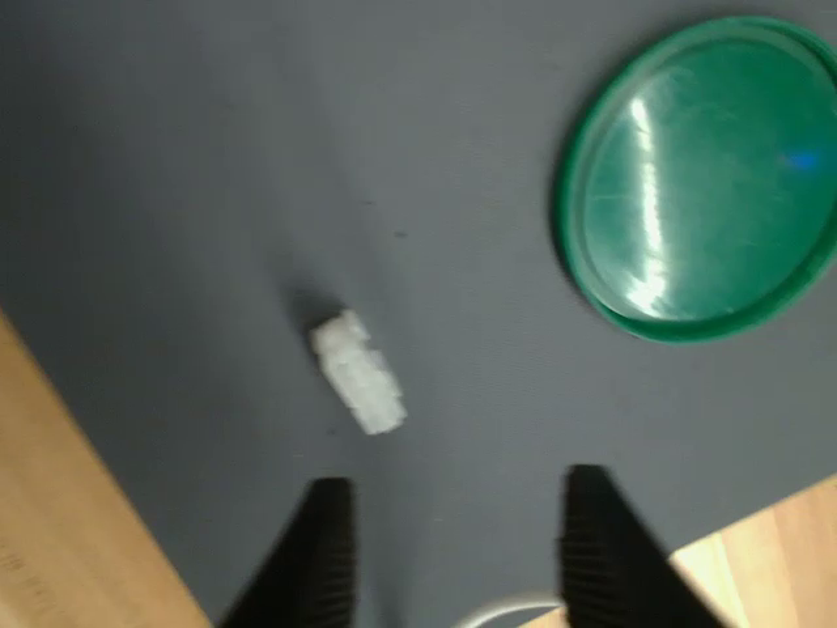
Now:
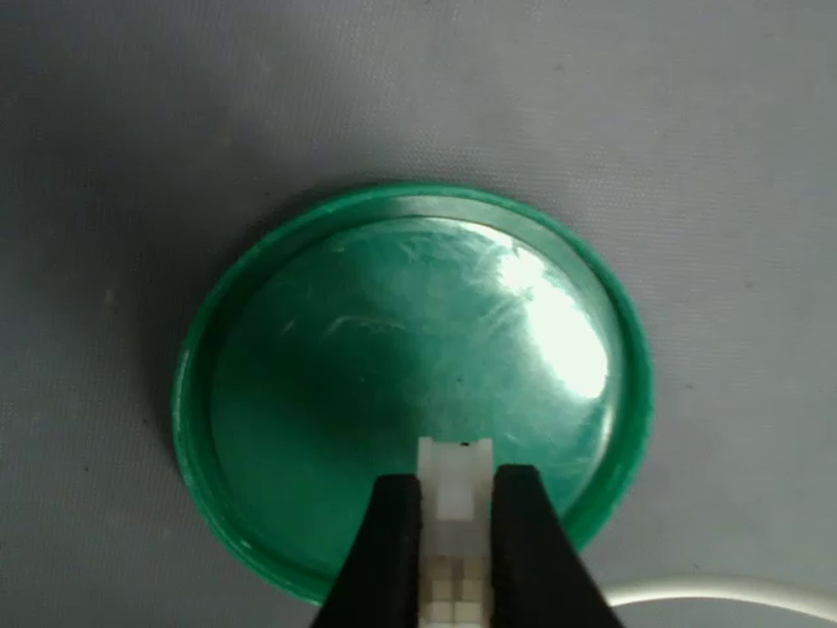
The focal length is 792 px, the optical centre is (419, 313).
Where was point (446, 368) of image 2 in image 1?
[742, 167]
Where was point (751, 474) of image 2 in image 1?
out of view
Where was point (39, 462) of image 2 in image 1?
[456, 177]
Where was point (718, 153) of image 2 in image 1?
out of view
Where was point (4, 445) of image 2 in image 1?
[438, 157]
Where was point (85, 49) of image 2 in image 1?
out of view
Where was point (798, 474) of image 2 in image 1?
out of view
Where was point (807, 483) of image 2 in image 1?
out of view
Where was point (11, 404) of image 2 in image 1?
[455, 126]
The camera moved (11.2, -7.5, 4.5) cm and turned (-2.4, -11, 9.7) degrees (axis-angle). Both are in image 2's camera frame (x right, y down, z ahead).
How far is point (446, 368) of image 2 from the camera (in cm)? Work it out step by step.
Same point in image 1: (742, 167)
Lens distortion: small
Corrected for the turn = (742, 167) rotated by (2.4, 11, -9.7) degrees = (904, 43)
Shift in x = 904 - 446 = 458 px
Pixels from centre = 904 - 419 = 485 px
Depth = (focal length · move right - pixels from centre · move ahead) / shift = (792 · 11.2 - 485 · 4.5) / 458 = (8870.4 - 2182.5) / 458 = 6687.9 / 458 = 14.6 cm
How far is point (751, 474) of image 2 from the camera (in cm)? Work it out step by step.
Same point in image 1: out of view, so can't triangulate
Depth ≈ 16.6 cm
